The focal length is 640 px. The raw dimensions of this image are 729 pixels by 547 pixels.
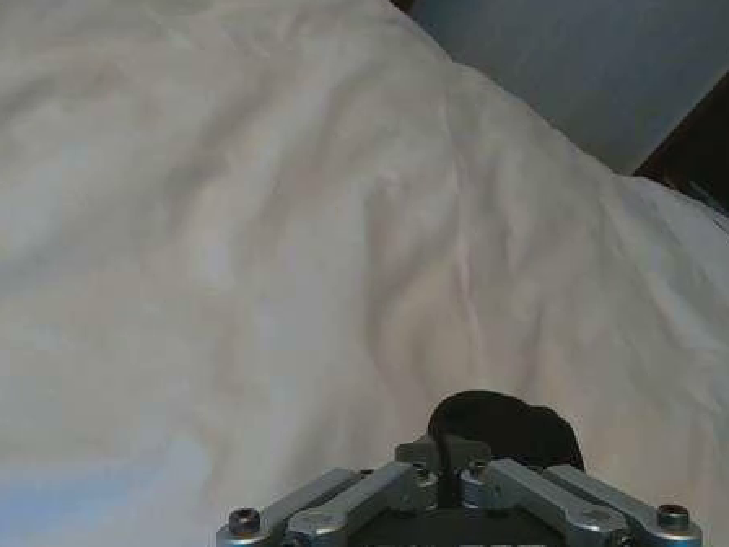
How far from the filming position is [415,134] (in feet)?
2.37

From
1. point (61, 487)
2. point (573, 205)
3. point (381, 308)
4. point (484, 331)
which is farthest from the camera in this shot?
point (573, 205)

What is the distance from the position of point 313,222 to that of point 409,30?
780 millimetres

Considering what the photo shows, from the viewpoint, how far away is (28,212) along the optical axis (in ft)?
1.06

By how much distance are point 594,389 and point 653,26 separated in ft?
10.04

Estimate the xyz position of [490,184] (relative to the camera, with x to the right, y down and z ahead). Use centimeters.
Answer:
(15.4, -10.8, 77.9)

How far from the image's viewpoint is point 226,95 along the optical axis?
54.7 cm

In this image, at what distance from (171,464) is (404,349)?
180mm

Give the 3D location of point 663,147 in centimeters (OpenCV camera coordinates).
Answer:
(154.6, -65.3, 325.8)

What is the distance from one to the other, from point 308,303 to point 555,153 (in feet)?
2.80

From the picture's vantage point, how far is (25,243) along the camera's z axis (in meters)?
0.31

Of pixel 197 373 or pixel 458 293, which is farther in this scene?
pixel 458 293

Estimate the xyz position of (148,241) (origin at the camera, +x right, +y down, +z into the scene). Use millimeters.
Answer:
(-117, -17, 359)

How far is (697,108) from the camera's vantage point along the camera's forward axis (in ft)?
10.36

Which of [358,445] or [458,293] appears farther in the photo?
[458,293]

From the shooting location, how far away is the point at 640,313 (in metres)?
0.74

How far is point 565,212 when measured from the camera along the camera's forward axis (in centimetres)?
86.6

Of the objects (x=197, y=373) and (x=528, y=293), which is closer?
(x=197, y=373)

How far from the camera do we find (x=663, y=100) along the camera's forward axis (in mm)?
3219

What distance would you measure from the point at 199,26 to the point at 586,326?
0.47 metres

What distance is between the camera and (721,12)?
2986 mm

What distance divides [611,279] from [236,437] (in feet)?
1.97

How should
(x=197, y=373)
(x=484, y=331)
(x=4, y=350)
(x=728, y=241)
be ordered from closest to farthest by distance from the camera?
1. (x=4, y=350)
2. (x=197, y=373)
3. (x=484, y=331)
4. (x=728, y=241)
